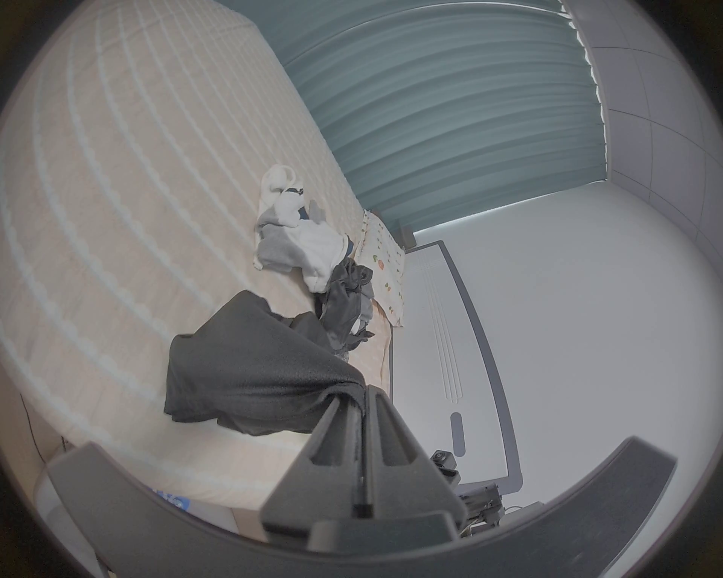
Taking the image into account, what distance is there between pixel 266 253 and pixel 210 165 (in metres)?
0.22

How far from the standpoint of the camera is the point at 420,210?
64.17 inches

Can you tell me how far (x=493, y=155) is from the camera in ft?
3.86

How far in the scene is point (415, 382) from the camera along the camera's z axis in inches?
29.30

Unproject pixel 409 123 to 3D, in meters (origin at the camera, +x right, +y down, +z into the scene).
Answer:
(0.352, -1.202, 1.131)

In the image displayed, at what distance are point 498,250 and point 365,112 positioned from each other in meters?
1.33

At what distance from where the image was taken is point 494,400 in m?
0.55

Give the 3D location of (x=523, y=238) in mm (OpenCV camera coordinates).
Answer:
(1092, -336, 1052)

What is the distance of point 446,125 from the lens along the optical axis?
1.10m

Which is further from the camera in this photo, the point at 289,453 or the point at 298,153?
the point at 298,153

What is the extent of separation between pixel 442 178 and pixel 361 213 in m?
0.79

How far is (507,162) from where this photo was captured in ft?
3.88

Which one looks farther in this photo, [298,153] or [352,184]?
[352,184]

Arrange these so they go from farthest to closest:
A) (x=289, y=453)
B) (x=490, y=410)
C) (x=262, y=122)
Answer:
(x=490, y=410), (x=262, y=122), (x=289, y=453)

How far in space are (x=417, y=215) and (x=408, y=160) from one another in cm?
50.1

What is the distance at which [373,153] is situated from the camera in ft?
4.33

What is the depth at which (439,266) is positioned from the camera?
119.5 centimetres

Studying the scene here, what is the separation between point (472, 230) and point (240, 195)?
153.5 centimetres

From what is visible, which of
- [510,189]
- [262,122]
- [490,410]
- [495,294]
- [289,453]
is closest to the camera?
[289,453]

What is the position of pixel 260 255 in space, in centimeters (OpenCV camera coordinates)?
(-19.1, -6.4, 34.5)

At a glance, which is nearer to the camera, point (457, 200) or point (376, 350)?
point (376, 350)

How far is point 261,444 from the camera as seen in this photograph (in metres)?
0.24

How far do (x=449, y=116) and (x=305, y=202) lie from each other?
1341 mm
